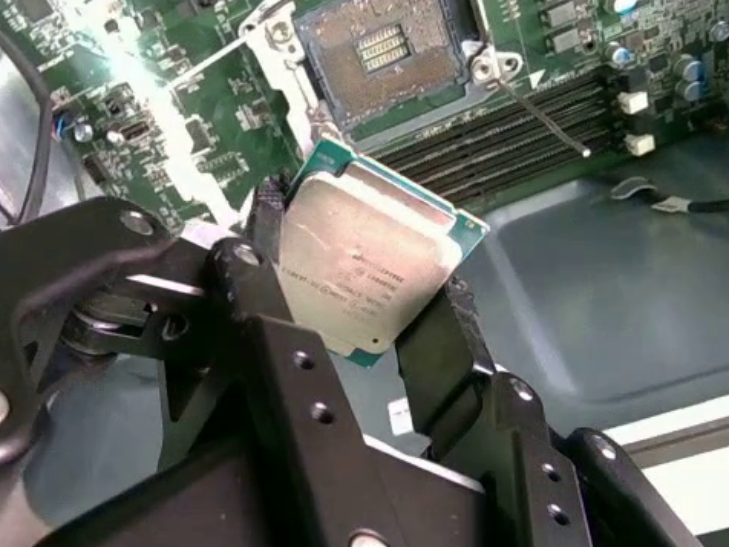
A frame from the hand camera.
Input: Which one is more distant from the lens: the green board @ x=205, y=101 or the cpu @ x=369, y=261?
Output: That's the green board.
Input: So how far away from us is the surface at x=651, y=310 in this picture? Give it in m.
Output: Approximately 0.220 m.
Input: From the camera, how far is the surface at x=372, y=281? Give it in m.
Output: 0.151 m, roughly.
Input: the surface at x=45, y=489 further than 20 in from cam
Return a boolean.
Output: false
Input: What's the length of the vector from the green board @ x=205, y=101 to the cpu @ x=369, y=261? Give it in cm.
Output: Somewhere around 15.0 cm.
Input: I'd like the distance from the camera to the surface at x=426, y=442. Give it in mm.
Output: Approximately 212 mm.
